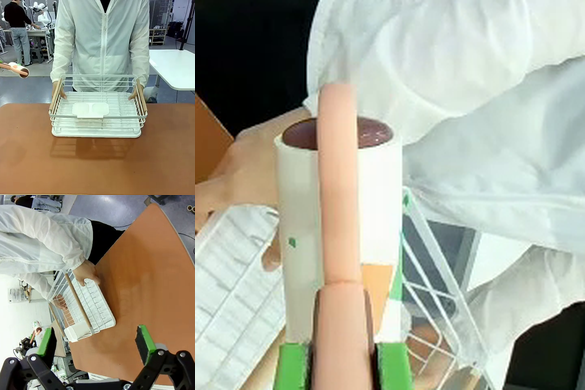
- the depth at the point at <496, 250>? In centimeters, please. Answer in JSON.
- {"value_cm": 143.8}
- distance the point at <504, 15> and the roller near <338, 312>
In centimeters, please. Answer in JSON.
- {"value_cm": 35.0}
- Guess how far the roller near <338, 312> is from the lens. In centimeters, please. Answer in JSON.
- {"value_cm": 14.4}
- For the log: distance between the point at <239, 303> and the point at <380, 363>? In centimeters, please. Answer in JSON.
- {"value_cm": 48.6}
